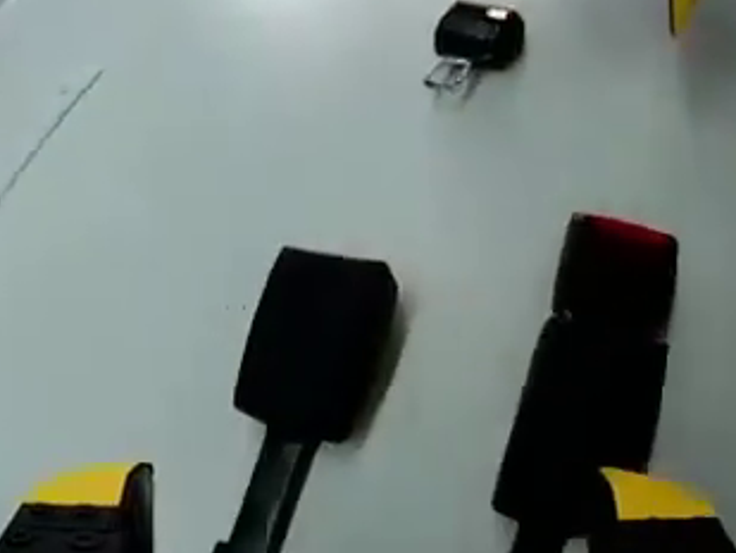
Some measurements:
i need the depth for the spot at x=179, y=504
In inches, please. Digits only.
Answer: 7.8
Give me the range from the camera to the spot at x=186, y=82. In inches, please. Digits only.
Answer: 14.1
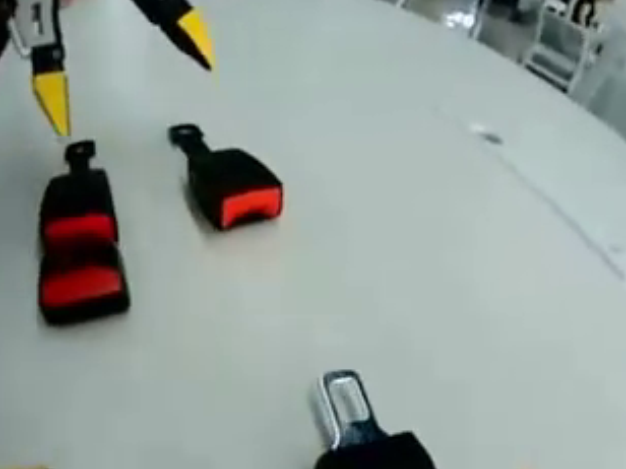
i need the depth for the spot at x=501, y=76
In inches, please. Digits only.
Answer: 32.2
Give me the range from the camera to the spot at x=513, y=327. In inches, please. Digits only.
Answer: 10.6
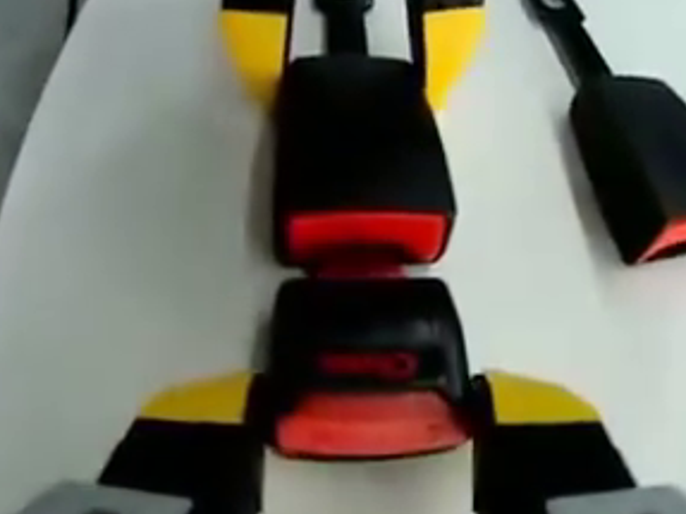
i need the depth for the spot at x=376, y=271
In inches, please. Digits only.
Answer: 5.6
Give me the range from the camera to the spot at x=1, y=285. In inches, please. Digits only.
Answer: 5.9
